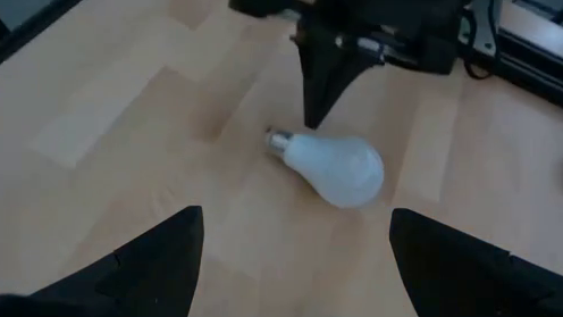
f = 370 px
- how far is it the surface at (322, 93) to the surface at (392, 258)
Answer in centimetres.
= 15.4
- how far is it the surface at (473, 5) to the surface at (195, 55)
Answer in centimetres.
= 38.2
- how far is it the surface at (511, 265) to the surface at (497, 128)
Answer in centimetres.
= 43.1
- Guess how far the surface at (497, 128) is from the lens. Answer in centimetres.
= 44.6
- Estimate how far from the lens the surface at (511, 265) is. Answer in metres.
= 0.073
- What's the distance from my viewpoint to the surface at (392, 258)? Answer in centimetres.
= 32.7
